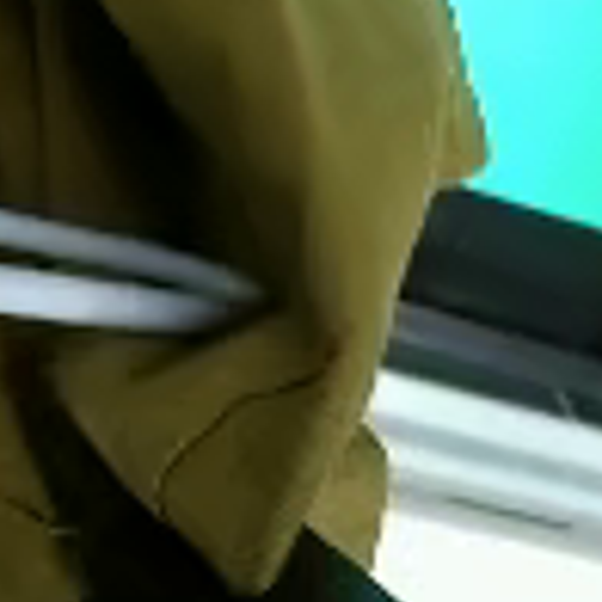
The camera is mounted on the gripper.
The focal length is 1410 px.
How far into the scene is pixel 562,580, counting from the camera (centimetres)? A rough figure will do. 50 centimetres.
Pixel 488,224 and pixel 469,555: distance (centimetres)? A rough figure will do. 12 centimetres.
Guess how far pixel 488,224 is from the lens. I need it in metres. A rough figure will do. 0.46 metres.
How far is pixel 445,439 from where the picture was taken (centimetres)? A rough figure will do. 47 centimetres.
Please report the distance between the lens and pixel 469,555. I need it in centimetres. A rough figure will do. 49 centimetres.
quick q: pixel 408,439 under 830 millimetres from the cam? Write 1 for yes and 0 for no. 1
